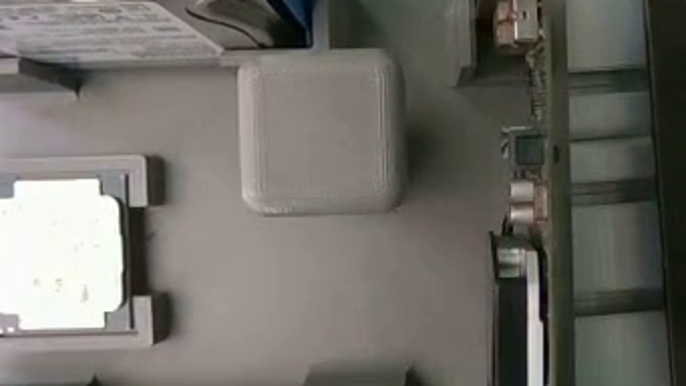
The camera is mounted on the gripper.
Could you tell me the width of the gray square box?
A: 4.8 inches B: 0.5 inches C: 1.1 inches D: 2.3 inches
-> C
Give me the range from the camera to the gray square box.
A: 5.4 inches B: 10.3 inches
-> A
